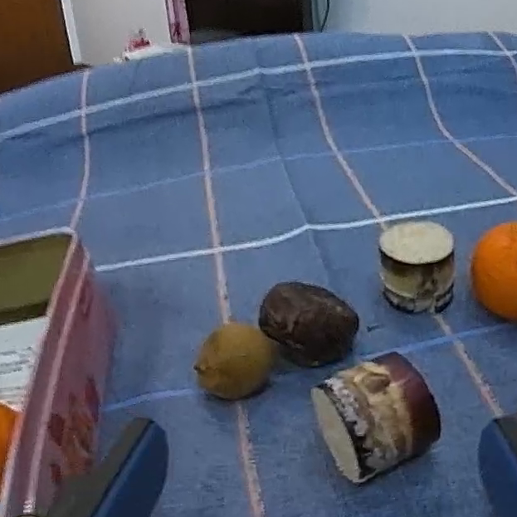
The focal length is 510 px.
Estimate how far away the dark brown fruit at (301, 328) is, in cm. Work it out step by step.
Actual size: about 2.9 cm
Edges: (281, 349), (335, 295)
Size in pixels = sqrt((335 - 281)^2 + (349 - 295)^2) = 76 px
Distance = focal length * actual size / size in pixels = 510 * 2.9 / 76 = 19.5 cm
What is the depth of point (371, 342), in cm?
20.2
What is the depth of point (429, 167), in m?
0.317
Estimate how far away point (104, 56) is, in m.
3.168
